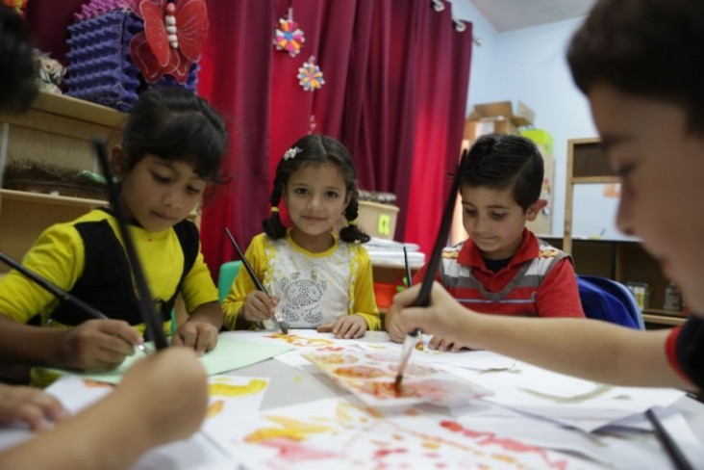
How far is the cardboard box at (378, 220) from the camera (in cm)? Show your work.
Endpoints: (357, 217), (396, 223)
Physical span ~ 17.6 cm
Apparent span = sqrt((396 - 357)**2 + (223 - 217)**2) = 39 px
Focal length ~ 500 px
Depth = focal length * physical span / apparent span = 500 * 17.6 / 39 = 225.6 cm
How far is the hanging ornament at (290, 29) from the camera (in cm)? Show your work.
Endpoints: (290, 7), (290, 56)
Physical span ~ 22.1 cm
Apparent span = 56 - 7 = 49 px
Depth = focal length * physical span / apparent span = 500 * 22.1 / 49 = 225.5 cm
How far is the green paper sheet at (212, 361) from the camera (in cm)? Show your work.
Endpoints: (32, 374), (286, 344)
Physical span ~ 35.9 cm
Apparent span = sqrt((286 - 32)**2 + (374 - 344)**2) = 256 px
Depth = focal length * physical span / apparent span = 500 * 35.9 / 256 = 70.1 cm
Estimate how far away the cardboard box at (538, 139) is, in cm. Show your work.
Endpoints: (521, 130), (552, 155)
Physical span ~ 28.5 cm
Apparent span = sqrt((552 - 521)**2 + (155 - 130)**2) = 40 px
Depth = focal length * physical span / apparent span = 500 * 28.5 / 40 = 356.2 cm
